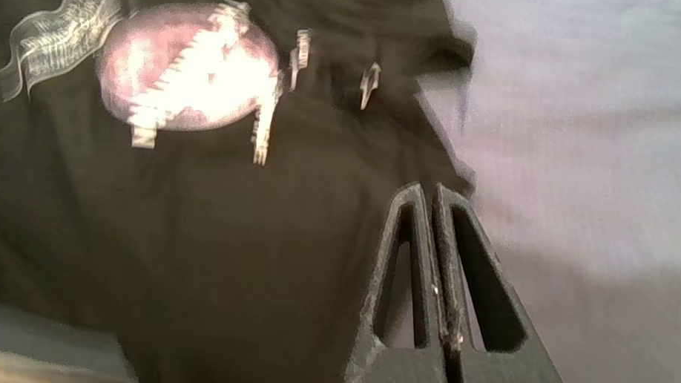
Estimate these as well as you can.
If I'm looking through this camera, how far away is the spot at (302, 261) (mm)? The spot at (302, 261) sits about 247 mm away.
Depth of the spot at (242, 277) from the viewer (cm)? 25.4 cm from the camera.
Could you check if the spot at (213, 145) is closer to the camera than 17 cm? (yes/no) No.
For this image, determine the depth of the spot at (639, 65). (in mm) I'd estimate 341 mm.
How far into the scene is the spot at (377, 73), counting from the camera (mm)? Depth: 337 mm.
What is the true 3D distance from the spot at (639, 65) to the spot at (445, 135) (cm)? I'd say 17.2 cm.
